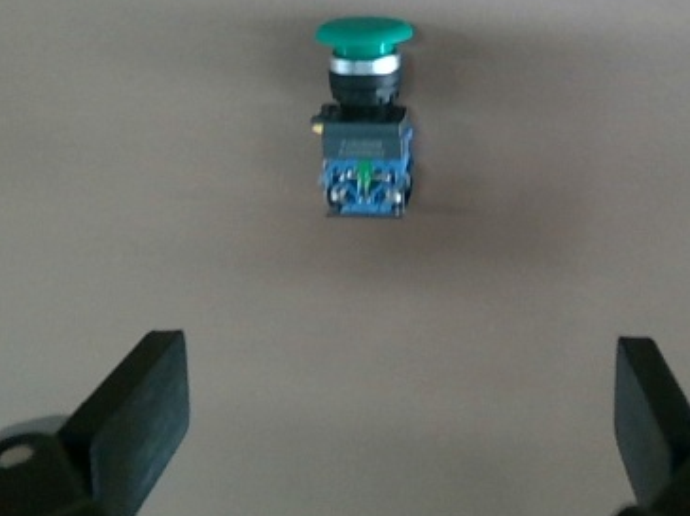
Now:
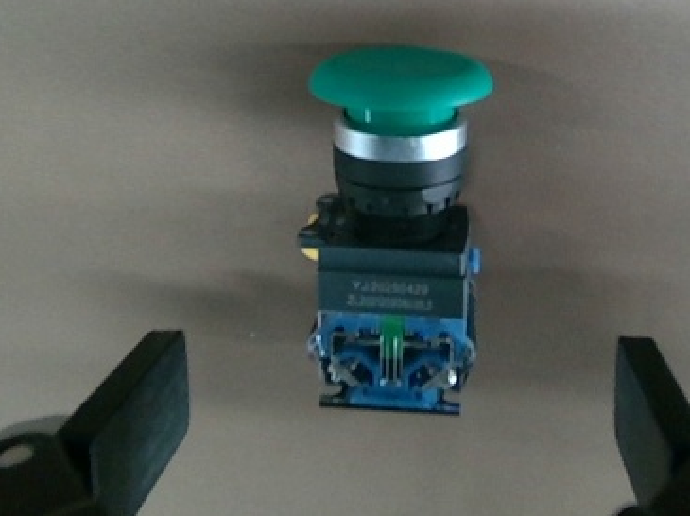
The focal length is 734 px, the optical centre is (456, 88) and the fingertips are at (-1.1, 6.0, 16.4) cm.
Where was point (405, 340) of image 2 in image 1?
[371, 175]
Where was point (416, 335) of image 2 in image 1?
[377, 171]
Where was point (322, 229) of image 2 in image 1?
[324, 116]
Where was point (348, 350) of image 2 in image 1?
[341, 183]
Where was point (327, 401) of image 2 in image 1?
[330, 214]
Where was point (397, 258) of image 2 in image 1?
[365, 128]
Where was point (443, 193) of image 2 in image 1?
[388, 92]
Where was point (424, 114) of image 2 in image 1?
[376, 47]
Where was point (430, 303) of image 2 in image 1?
[383, 152]
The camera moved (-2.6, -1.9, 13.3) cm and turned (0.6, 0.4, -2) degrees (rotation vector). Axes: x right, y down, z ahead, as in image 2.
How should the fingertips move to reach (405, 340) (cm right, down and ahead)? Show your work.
In image 1: (371, 175)
Lens distortion: small
Corrected for the turn = (371, 175) rotated by (-0.6, -0.4, 2) degrees = (363, 180)
Disparity in y = 180 - 340 = -160 px
Pixels from centre = 180 - 88 = 92 px
Depth = (focal length * move down - pixels from centre * move ahead) / disparity = (734 * (-1.9) - 92 * 13.3) / (-160) = (-1394.6 - 1223.6) / (-160) = -2618.2 / (-160) = 16.4 cm
Right of the camera = (x - centre x) * depth / focal length = (405 - 456) * 16.4 / 734 = -1.1 cm
Down from the camera = (y - centre y) * depth / focal length = (340 - 88) * 16.4 / 734 = 5.6 cm
From the fingertips = (right, down, depth) - fingertips = (-1.1, 5.6, 16.4) - (-1.1, 6.0, 16.4) = (0.0, -0.4, 0.0) cm
Would the fingertips close on that exact spot? yes
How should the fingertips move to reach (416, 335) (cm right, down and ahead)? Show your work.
In image 1: (377, 171)
Lens distortion: small
Corrected for the turn = (377, 171) rotated by (-0.6, -0.4, 2) degrees = (369, 176)
Disparity in y = 176 - 335 = -159 px
Pixels from centre = 176 - 88 = 88 px
Depth = (focal length * move down - pixels from centre * move ahead) / disparity = (734 * (-1.9) - 88 * 13.3) / (-159) = (-1394.6 - 1170.4) / (-159) = -2565 / (-159) = 16.1 cm
Right of the camera = (x - centre x) * depth / focal length = (416 - 456) * 16.1 / 734 = -0.9 cm
Down from the camera = (y - centre y) * depth / focal length = (335 - 88) * 16.1 / 734 = 5.4 cm
From the fingertips = (right, down, depth) - fingertips = (-0.9, 5.4, 16.1) - (-1.1, 6.0, 16.4) = (0.2, -0.6, -0.3) cm
Would the fingertips close on that exact spot? yes
